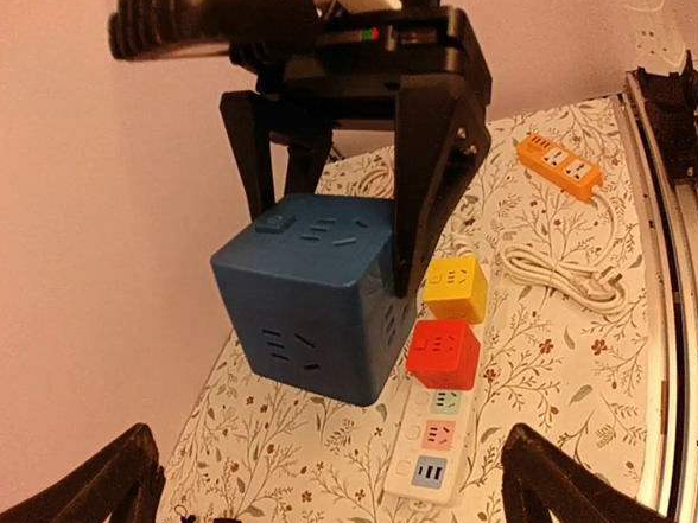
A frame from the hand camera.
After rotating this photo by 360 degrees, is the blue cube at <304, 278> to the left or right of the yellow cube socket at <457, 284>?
left
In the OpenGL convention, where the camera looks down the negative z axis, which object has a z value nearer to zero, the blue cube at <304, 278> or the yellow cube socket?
the blue cube
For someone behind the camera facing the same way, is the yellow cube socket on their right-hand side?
yes
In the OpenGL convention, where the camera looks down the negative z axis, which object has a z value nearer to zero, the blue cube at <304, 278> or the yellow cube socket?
the blue cube
